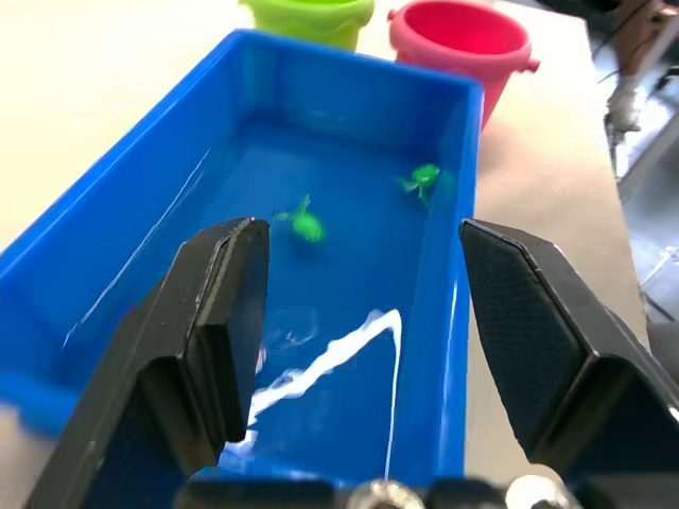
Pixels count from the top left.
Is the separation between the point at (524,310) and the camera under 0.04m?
no

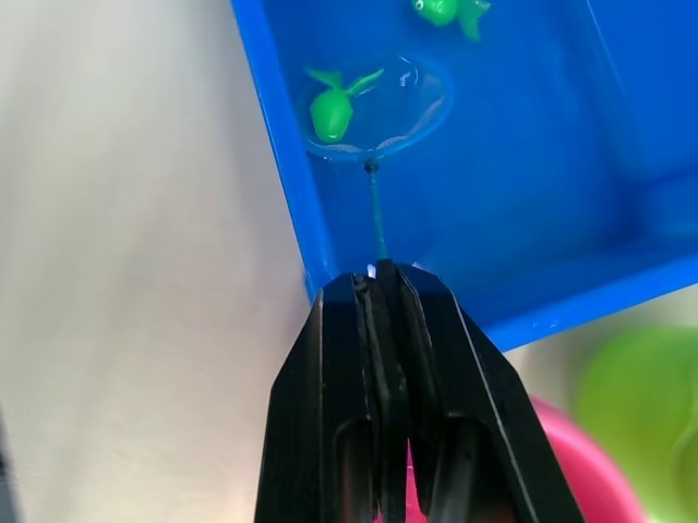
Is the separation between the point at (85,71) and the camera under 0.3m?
yes

